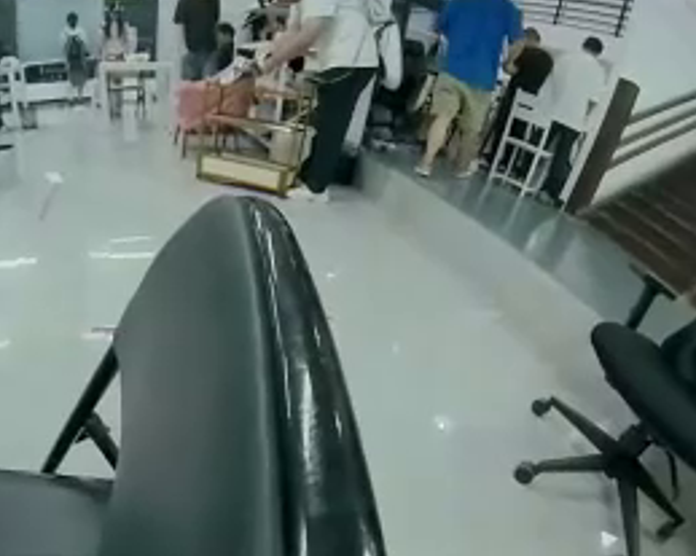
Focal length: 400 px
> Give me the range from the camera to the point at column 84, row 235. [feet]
6 feet
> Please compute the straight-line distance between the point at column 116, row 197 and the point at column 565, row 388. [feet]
9 feet
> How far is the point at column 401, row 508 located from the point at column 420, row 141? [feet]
14 feet
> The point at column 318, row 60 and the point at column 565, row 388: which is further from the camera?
the point at column 318, row 60
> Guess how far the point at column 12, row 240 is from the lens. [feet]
5 feet
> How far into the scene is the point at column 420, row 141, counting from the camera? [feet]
15 feet
